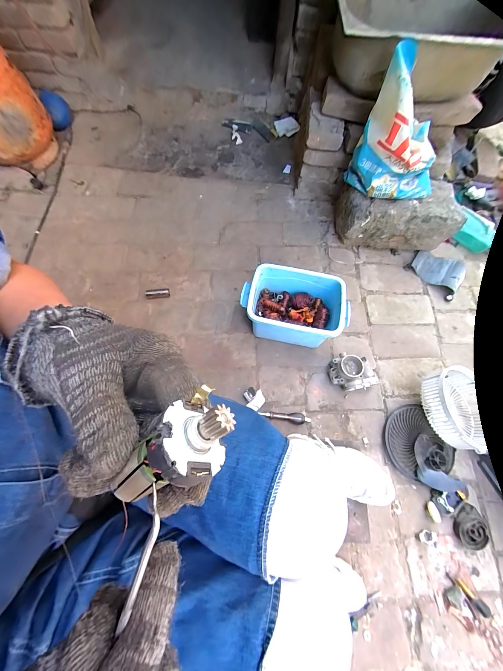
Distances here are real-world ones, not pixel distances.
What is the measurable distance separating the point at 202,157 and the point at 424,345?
1.176m

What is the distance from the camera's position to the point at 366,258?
92.7 cm

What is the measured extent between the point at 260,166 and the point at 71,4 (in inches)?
41.73

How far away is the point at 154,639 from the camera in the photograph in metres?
0.103

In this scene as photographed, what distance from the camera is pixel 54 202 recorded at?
1.000m

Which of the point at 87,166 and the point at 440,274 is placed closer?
the point at 440,274

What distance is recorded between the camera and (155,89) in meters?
1.116

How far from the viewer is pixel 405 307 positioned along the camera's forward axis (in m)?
0.866

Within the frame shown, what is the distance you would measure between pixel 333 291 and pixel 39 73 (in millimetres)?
1567

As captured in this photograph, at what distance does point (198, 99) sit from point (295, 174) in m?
0.574

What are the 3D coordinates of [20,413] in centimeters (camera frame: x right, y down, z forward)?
(-17.6, 5.9, 19.4)

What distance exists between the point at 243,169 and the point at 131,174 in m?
0.466

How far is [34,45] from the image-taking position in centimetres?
102.2

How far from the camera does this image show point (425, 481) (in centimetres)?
65.8

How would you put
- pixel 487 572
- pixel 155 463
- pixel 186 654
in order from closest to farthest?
pixel 155 463
pixel 186 654
pixel 487 572

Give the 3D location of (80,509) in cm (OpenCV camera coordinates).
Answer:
(-20.4, 20.8, 30.2)

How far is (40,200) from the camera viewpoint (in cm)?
100.4

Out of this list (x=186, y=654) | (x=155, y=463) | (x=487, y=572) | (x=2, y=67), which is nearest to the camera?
(x=155, y=463)

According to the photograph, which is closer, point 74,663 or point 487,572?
point 74,663

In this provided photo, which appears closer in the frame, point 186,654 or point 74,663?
point 74,663

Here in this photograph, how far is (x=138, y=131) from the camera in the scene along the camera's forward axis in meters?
1.148

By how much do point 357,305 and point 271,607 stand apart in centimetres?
79.6

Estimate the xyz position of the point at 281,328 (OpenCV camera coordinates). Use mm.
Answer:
(81, -18, 690)
